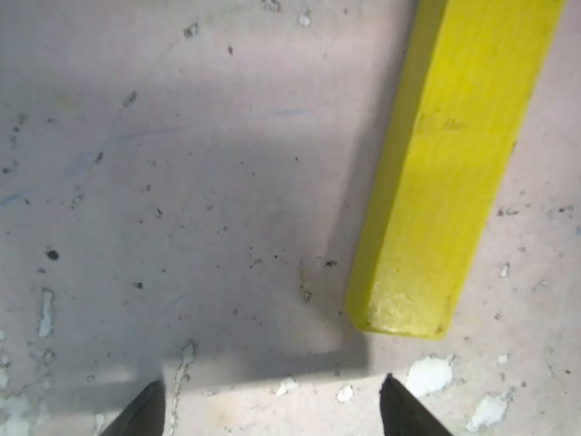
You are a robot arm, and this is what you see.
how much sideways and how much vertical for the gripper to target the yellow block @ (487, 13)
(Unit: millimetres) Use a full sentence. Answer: For the TCP to aim directly at the yellow block, the required in-plane correction is 49 mm right and 100 mm up.
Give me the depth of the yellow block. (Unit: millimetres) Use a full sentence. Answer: Seen from the camera, the yellow block lies at a depth of 63 mm.
